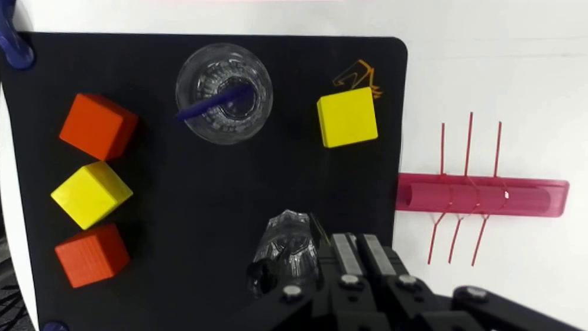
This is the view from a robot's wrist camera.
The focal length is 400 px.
the yellow cube at <93, 191> width, estimated (millimeters): 65
lens-to-dark blue stick distance (millimeters): 413
